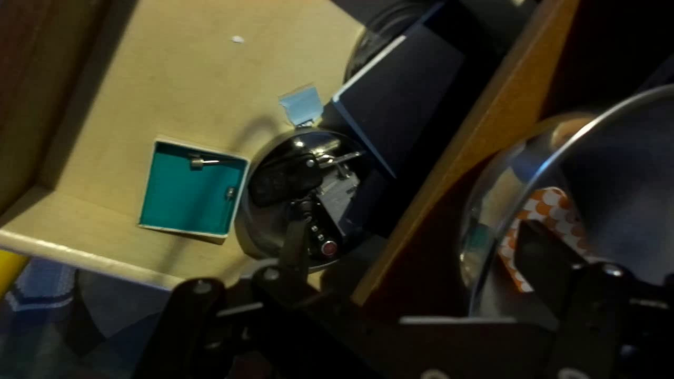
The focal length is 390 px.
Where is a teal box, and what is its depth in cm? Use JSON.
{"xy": [189, 192], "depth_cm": 31.4}
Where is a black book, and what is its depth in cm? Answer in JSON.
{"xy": [400, 100], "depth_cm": 31.9}
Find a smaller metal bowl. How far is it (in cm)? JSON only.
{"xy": [253, 233], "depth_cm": 34.7}
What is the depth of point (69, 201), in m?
0.287
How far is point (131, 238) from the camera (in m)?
0.287
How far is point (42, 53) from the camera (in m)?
0.197
